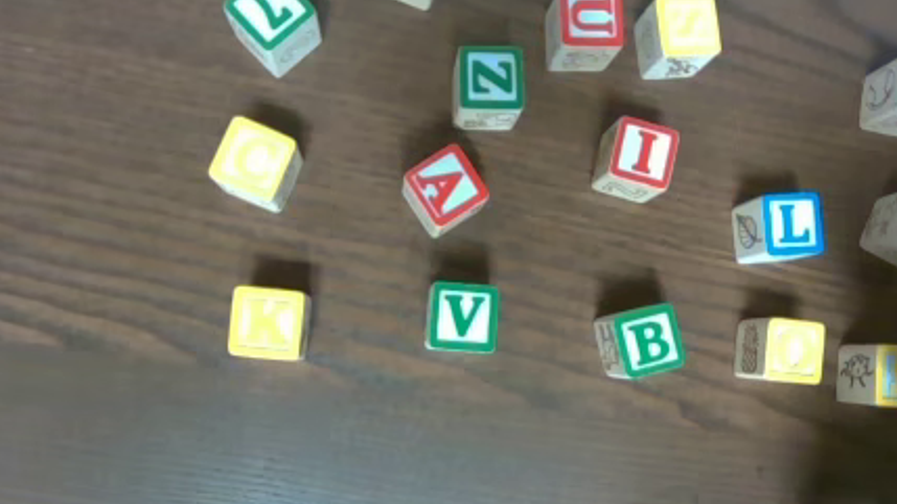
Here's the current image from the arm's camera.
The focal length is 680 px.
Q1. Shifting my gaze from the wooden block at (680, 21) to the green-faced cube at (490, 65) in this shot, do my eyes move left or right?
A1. Left

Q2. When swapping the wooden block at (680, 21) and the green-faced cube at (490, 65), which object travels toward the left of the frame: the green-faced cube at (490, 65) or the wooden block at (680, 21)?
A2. The wooden block

